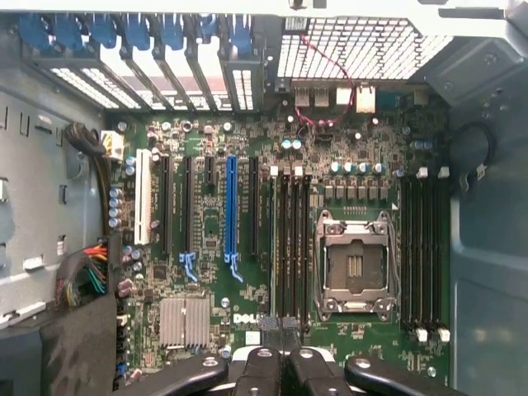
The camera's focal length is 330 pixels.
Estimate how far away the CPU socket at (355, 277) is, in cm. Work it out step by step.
True size ≈ 8.5 cm
Edges: (355, 221), (355, 313)
Size in pixels = 313 - 221 = 92 px
Distance = focal length * true size / size in pixels = 330 * 8.5 / 92 = 30.5 cm
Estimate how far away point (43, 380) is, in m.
0.188
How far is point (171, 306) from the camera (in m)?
0.295
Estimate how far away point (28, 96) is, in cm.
20.8
